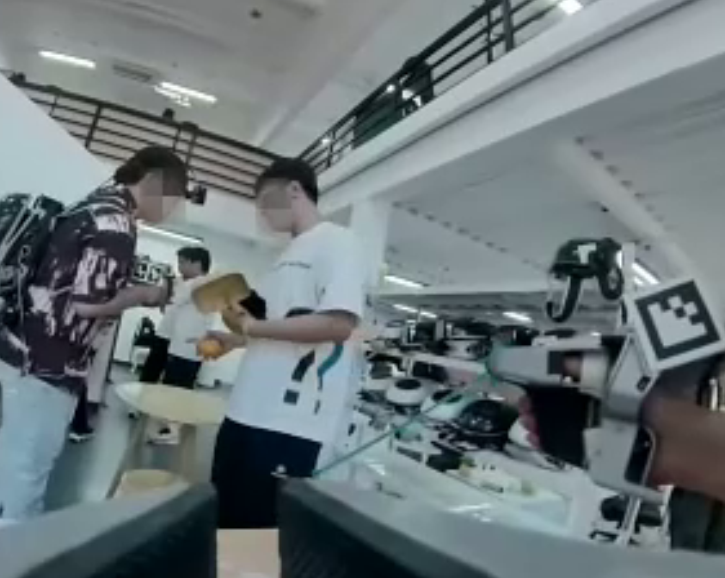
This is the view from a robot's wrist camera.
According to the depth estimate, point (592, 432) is 0.3 metres from the camera.
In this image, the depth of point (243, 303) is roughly 1.1 metres.
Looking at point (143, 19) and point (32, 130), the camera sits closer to point (32, 130).
